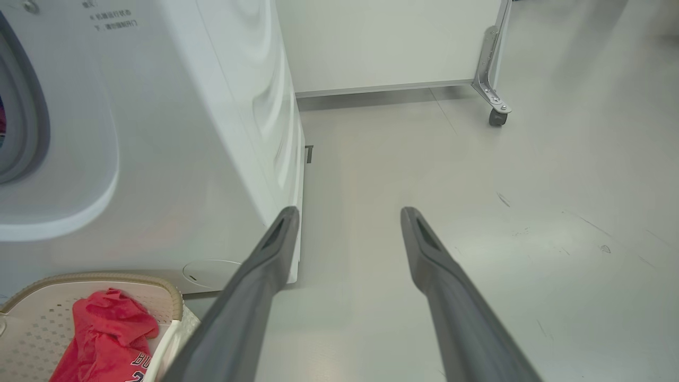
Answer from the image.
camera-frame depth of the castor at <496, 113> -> 738 mm or so.
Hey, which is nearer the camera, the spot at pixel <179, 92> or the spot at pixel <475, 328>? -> The spot at pixel <475, 328>, by the look of it.
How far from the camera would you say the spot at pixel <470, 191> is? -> Its depth is about 606 mm.
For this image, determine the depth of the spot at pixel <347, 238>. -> The spot at pixel <347, 238> sits about 555 mm away.
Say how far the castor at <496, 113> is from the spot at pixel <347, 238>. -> 583 mm or so.
